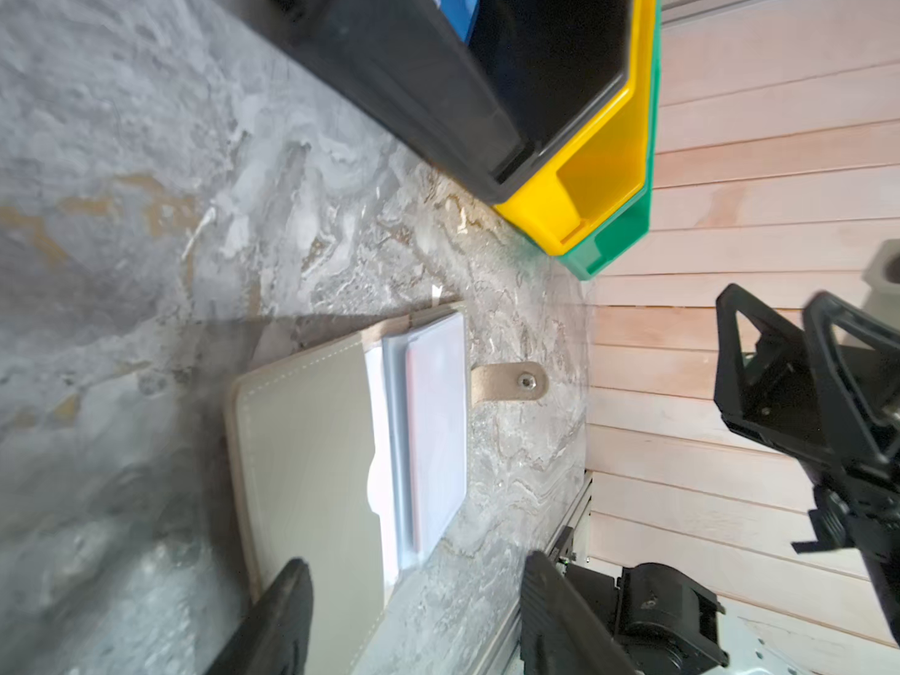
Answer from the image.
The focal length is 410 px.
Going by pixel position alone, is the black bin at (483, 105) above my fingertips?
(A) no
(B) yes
B
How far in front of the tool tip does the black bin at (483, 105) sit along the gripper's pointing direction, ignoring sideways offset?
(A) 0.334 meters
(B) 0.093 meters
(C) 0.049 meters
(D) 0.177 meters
B
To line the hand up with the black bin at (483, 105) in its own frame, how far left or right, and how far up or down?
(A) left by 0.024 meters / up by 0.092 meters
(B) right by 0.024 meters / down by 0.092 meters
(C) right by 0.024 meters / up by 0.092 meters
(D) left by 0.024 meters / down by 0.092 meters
C
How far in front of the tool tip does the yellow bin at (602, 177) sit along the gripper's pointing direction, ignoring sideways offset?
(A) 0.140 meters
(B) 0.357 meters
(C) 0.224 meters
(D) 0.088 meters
C
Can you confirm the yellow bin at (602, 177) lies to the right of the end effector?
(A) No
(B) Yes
B
